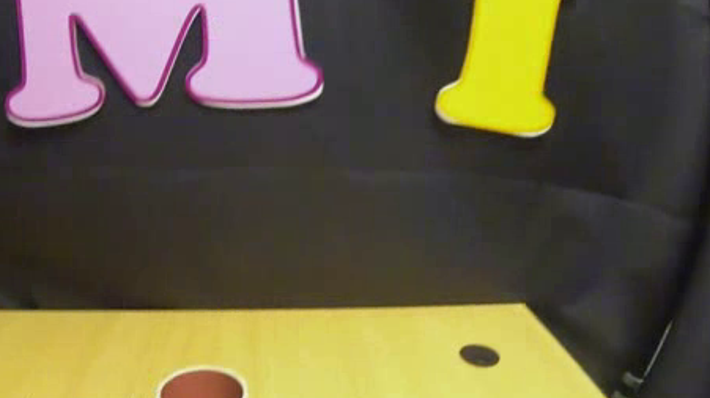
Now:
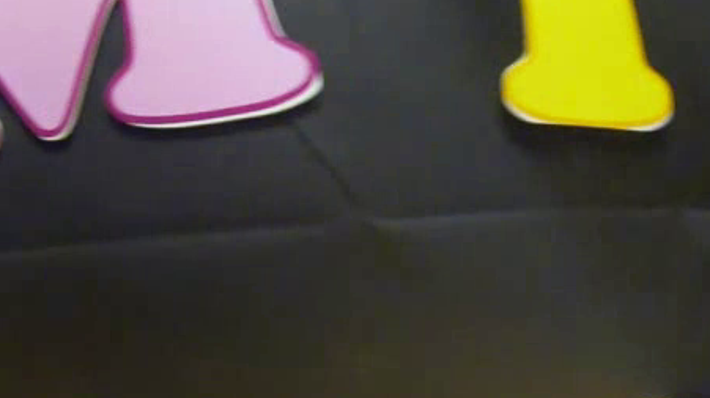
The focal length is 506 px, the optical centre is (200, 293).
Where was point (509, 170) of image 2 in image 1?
[432, 148]
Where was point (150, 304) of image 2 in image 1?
[194, 210]
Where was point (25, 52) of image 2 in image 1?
[128, 42]
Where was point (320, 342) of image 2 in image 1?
[297, 238]
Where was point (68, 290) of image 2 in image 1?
[139, 198]
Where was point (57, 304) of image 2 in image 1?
[129, 207]
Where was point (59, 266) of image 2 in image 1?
[135, 183]
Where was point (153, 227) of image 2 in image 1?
[204, 164]
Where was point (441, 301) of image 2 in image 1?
[373, 221]
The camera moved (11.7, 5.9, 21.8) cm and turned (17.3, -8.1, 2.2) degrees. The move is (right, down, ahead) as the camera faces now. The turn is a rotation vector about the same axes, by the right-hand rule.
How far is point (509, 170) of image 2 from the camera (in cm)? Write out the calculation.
Match in image 1: (432, 148)
Lens distortion: too large to triangulate
Depth ≈ 30.8 cm
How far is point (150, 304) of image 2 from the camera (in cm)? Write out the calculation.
Match in image 1: (194, 210)
Lens distortion: too large to triangulate
Depth ≈ 39.2 cm
